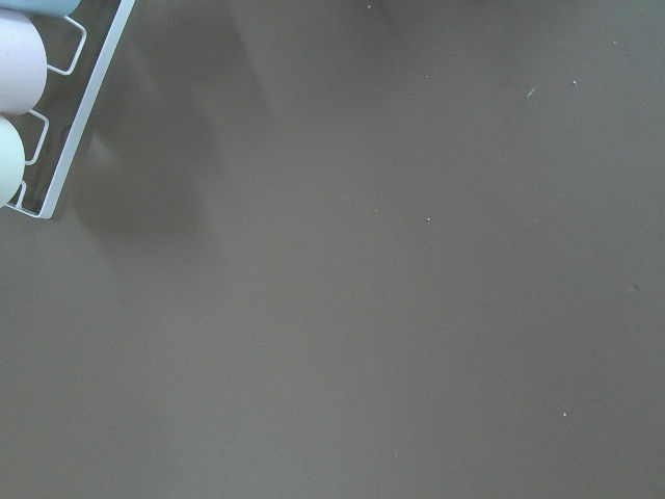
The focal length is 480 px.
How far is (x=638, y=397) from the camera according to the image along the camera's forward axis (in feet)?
1.170

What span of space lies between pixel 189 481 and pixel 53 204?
26.9 centimetres

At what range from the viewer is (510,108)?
1.240 ft

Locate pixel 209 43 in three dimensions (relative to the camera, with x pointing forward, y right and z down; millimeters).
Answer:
(417, -107, -180)

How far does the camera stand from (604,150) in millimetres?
367

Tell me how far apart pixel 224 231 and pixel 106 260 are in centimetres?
11.1

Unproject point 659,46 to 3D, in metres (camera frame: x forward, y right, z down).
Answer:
(0.364, 0.248, -0.157)

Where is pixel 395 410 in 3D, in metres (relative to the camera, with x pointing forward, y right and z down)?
(0.382, 0.049, 0.125)

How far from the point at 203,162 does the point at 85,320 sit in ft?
0.568

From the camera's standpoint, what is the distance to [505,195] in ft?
1.234

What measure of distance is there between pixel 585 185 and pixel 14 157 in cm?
40.1

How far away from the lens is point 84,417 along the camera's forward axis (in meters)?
0.420

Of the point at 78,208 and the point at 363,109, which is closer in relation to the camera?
the point at 363,109

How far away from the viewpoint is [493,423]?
1.217ft

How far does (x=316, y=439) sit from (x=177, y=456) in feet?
0.396

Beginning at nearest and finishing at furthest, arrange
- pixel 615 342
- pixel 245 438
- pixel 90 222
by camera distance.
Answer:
pixel 615 342 < pixel 245 438 < pixel 90 222

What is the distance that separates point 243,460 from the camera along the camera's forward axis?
1.306 feet

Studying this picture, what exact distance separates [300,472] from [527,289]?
0.231 meters

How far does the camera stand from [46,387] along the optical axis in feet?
1.399

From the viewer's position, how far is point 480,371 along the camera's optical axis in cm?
37.4

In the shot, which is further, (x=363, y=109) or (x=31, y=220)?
(x=31, y=220)

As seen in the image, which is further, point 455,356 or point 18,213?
point 18,213

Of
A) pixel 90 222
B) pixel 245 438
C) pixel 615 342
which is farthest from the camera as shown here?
pixel 90 222
